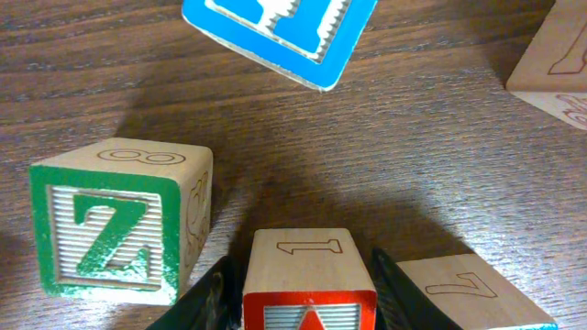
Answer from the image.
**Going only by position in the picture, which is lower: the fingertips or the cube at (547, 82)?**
In the picture, the fingertips appear lower than the cube at (547, 82).

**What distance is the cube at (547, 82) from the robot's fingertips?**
That's about 87 millimetres.

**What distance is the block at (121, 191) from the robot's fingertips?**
That's about 56 millimetres.

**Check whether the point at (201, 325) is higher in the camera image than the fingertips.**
No.

